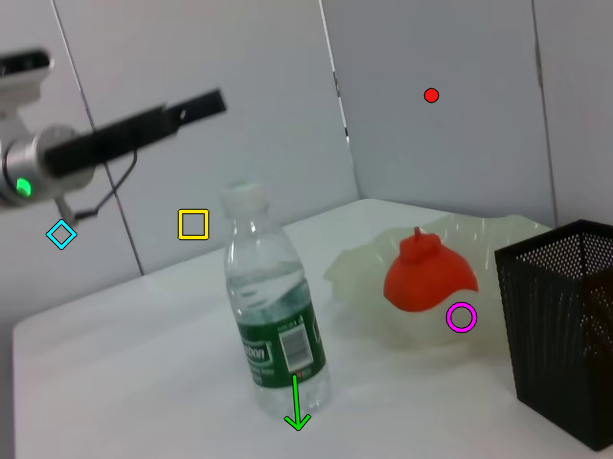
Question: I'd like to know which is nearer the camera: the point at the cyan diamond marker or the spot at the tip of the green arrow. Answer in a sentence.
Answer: Between the point at the cyan diamond marker and the spot at the tip of the green arrow, the one more in the foreground is the spot at the tip of the green arrow.

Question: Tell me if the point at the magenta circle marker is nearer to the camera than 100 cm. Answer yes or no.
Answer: yes

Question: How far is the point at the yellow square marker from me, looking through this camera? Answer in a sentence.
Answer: Along the camera's viewing axis, the point at the yellow square marker is 93.1 cm out.

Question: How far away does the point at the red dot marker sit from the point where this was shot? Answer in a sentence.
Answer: The point at the red dot marker is at a depth of 81.0 cm.

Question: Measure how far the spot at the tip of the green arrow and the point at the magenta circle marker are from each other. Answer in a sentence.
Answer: The vector from the spot at the tip of the green arrow to the point at the magenta circle marker has a length of 15.3 cm.

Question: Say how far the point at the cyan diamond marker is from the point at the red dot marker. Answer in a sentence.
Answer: The straight-line distance between the point at the cyan diamond marker and the point at the red dot marker is 56.3 cm.

